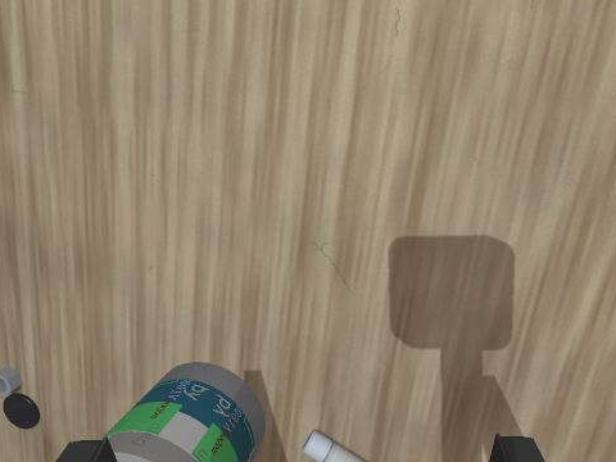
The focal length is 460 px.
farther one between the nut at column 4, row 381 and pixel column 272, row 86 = nut at column 4, row 381
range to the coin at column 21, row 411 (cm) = 27.3
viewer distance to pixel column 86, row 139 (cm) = 21.7
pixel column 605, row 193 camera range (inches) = 6.5
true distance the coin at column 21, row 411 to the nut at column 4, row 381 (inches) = 0.7
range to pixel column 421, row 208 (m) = 0.185
